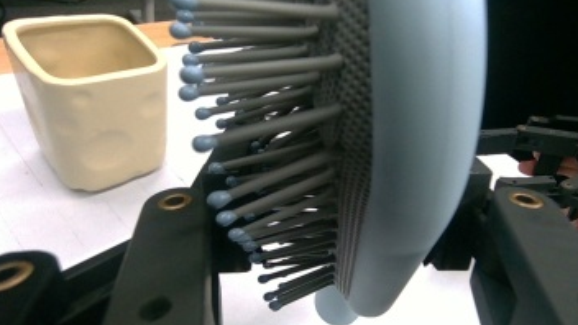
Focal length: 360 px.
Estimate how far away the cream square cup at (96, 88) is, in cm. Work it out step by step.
Real size: about 12.7 cm
Opposite edges: (74, 16), (126, 181)
Apparent size = sqrt((126 - 74)^2 + (181 - 16)^2) = 173 px
Distance = focal length * real size / apparent size = 360 * 12.7 / 173 = 26.4 cm
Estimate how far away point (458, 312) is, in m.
0.309
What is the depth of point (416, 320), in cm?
29.2
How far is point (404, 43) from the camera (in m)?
0.049
